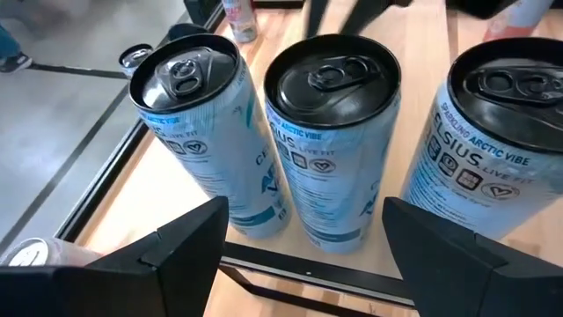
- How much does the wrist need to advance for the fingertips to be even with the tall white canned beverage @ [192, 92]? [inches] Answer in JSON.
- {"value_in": 1.3}
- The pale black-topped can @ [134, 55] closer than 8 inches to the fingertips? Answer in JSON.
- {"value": false}
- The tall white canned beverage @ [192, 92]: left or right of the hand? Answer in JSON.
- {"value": "left"}
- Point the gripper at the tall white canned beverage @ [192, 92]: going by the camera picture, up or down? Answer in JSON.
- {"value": "up"}
